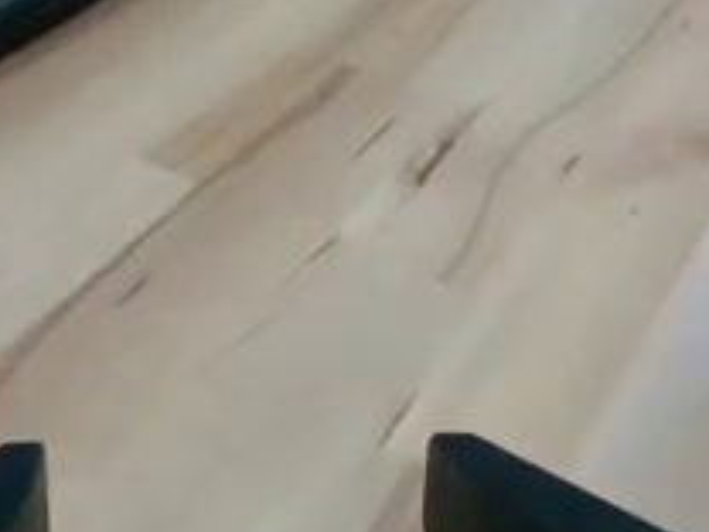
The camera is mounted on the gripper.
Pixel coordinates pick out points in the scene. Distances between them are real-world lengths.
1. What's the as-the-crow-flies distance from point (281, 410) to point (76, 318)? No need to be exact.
6 centimeters
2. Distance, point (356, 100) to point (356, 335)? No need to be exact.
12 centimeters
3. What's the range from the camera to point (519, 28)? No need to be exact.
44 centimeters
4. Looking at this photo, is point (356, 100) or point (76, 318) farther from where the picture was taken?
point (356, 100)
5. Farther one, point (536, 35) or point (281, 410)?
point (536, 35)
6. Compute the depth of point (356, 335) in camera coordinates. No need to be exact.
30 centimeters
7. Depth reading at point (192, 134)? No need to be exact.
36 centimeters
